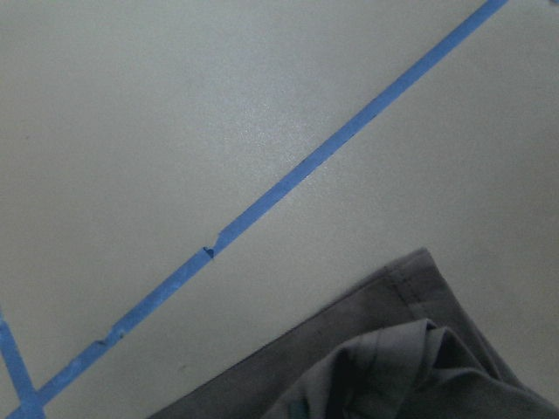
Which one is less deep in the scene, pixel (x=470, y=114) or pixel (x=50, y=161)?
pixel (x=470, y=114)
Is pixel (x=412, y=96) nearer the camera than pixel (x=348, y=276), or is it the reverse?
pixel (x=348, y=276)
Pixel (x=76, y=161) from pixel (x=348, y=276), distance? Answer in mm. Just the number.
213
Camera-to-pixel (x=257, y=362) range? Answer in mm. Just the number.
201
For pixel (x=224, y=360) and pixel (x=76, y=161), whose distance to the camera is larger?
pixel (x=76, y=161)
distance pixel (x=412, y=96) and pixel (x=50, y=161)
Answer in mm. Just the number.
260
